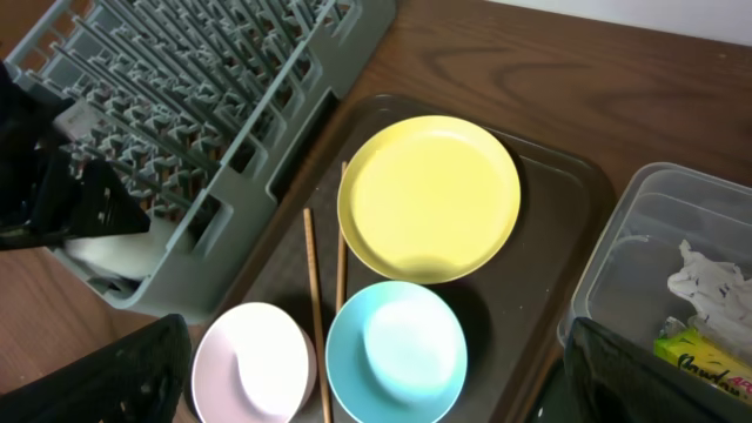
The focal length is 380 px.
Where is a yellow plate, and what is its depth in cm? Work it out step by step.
Pixel: (429, 199)
Opposite edges: (338, 200), (519, 200)
Apparent size = 519 - 338 = 181 px
Actual size ~ 18.5 cm
Distance = focal length * actual size / apparent size = 380 * 18.5 / 181 = 38.8 cm
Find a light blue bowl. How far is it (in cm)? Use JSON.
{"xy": [395, 342], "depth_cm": 35.7}
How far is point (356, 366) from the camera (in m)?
0.350
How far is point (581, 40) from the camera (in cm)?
43.2
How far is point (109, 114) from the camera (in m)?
0.504
